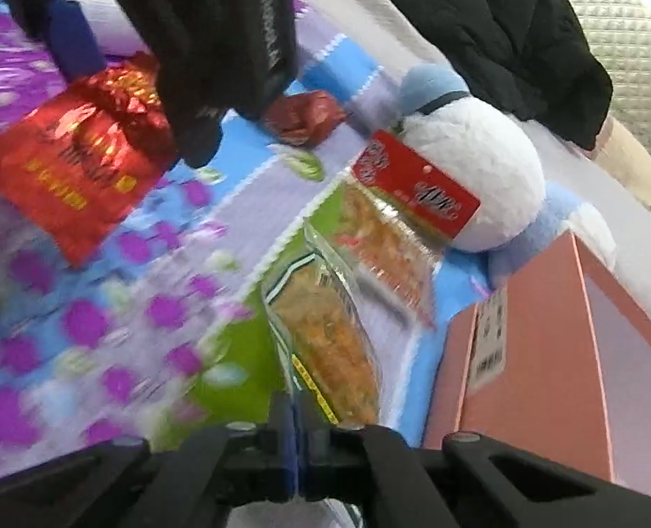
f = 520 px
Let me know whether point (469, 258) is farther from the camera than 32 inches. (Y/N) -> N
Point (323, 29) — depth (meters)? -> 0.478 meters or so.
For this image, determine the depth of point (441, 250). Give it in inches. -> About 17.3 inches.
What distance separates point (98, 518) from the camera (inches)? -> The camera is 2.5 inches from point (98, 518).
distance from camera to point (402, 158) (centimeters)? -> Its depth is about 41.9 centimeters.
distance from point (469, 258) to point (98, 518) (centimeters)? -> Looks like 42.9 centimeters.
